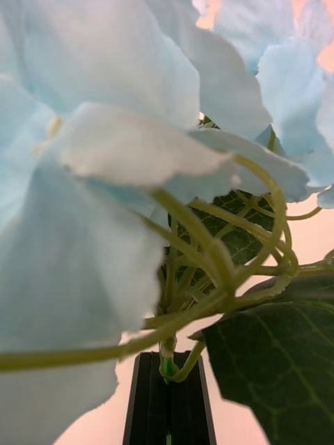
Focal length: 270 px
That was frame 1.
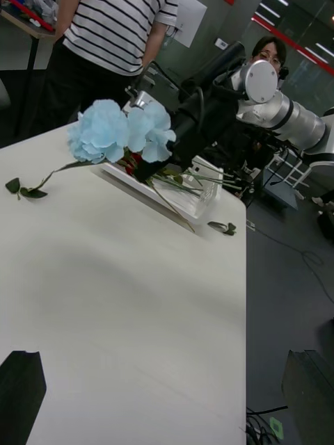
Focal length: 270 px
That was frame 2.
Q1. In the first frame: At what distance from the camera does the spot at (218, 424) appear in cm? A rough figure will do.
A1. The distance between the lens and the spot at (218, 424) is 27 cm.

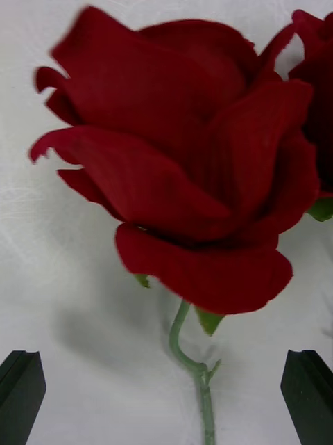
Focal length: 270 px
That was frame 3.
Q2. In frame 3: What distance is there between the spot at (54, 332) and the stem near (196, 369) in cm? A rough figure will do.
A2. Going straight from the spot at (54, 332) to the stem near (196, 369) covers 7 cm.

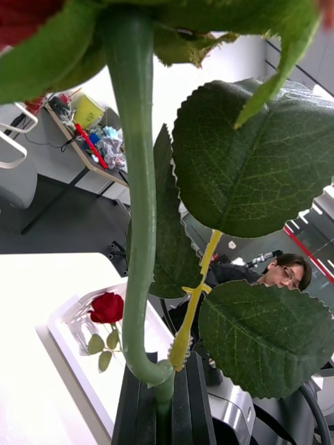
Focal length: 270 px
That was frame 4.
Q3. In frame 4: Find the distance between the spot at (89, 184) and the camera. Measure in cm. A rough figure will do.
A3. Seen from the camera, the spot at (89, 184) lies at a depth of 329 cm.

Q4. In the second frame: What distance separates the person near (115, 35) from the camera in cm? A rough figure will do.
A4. The distance between the lens and the person near (115, 35) is 116 cm.

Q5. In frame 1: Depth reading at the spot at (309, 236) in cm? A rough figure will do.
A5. Measured from the camera, the spot at (309, 236) is 27 cm away.

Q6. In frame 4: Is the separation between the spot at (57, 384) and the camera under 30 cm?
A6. No.

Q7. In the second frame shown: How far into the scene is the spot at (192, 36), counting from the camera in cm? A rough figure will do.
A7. The camera is separated from the spot at (192, 36) by 304 cm.

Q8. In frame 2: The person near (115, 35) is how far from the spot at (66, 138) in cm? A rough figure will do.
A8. The estimated distance from the person near (115, 35) to the spot at (66, 138) is 63 cm.

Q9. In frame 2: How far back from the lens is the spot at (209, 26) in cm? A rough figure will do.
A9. In camera coordinates, the spot at (209, 26) has a depth of 455 cm.

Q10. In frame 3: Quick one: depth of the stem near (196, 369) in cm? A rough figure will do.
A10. From where the picture was taken, the stem near (196, 369) is about 14 cm away.

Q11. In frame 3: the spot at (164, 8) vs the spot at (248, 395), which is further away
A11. Comparing the spot at (248, 395) and the spot at (164, 8), the more distant object is the spot at (248, 395).

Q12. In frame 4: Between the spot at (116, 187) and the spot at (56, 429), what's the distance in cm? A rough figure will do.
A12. The estimated distance from the spot at (56, 429) to the spot at (116, 187) is 347 cm.

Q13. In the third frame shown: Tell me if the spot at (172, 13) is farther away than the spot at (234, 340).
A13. No.

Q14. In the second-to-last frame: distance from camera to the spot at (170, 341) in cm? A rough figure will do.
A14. The camera is separated from the spot at (170, 341) by 13 cm.

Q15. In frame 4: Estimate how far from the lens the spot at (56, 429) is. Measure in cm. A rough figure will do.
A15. The estimated depth of the spot at (56, 429) from the camera is 45 cm.

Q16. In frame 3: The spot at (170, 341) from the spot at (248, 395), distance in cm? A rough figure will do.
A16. The 3D distance between the spot at (170, 341) and the spot at (248, 395) comes to 6 cm.

